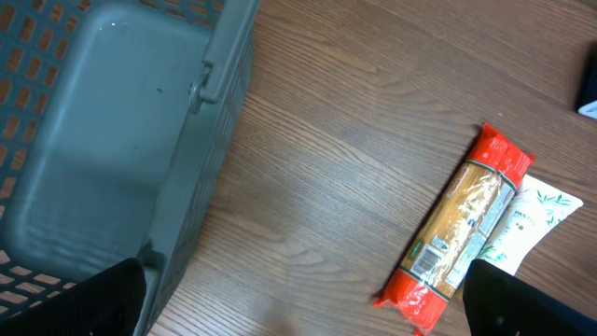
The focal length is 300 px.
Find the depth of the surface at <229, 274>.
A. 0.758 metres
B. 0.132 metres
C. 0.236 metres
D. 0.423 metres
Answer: D.
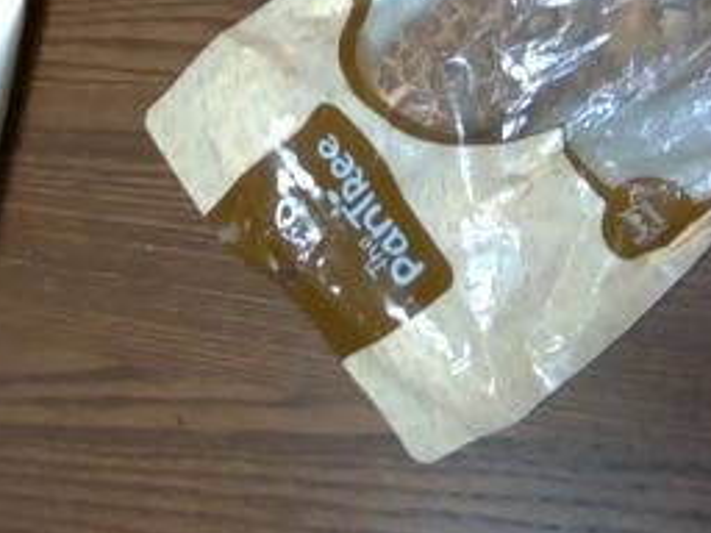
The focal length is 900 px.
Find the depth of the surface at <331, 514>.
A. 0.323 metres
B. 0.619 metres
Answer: A.
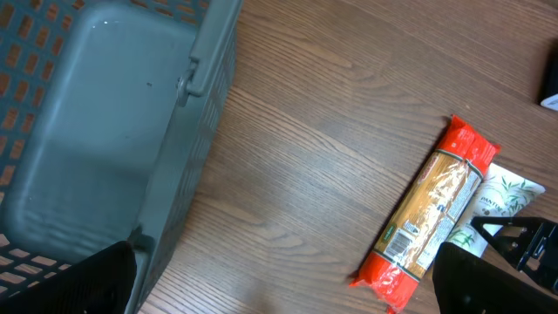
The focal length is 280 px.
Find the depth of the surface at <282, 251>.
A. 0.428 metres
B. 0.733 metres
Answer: A.
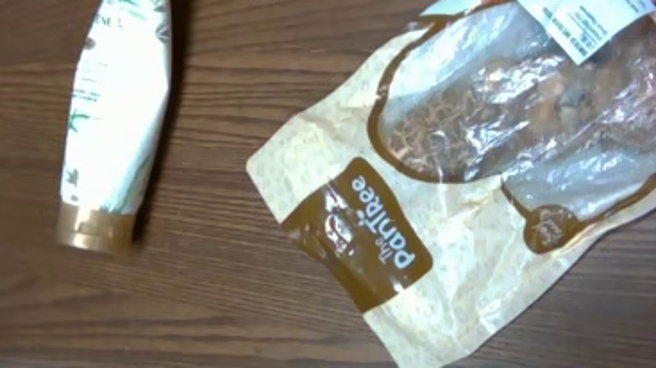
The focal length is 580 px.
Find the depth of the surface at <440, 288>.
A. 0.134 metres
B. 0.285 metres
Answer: B.
